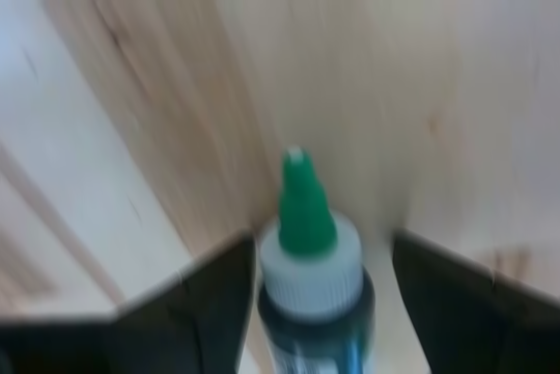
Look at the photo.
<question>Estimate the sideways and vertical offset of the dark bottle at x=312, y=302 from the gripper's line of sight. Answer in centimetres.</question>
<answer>0.5 cm left / 0.1 cm down</answer>
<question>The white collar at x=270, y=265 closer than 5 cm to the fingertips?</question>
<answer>yes</answer>
